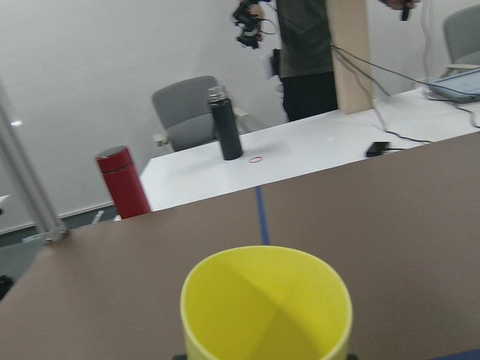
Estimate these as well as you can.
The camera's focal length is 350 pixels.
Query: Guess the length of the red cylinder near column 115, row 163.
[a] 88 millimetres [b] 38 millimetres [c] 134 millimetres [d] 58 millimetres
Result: [c] 134 millimetres
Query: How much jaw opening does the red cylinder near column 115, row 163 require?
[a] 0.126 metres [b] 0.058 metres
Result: [b] 0.058 metres
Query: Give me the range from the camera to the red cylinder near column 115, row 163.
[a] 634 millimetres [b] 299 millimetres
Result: [a] 634 millimetres
